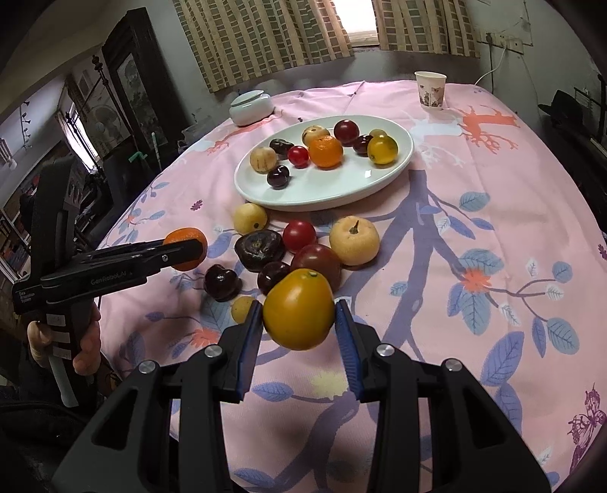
Q: How wide do my fingers need to spread to hold the yellow tomato at pixel (298, 308)?
(1) 1.4 inches (2) 2.1 inches
A: 1
Q: What's the depth to the yellow tomato at pixel (298, 308)?
(1) 8.1 inches (2) 15.8 inches (3) 4.2 inches
A: 3
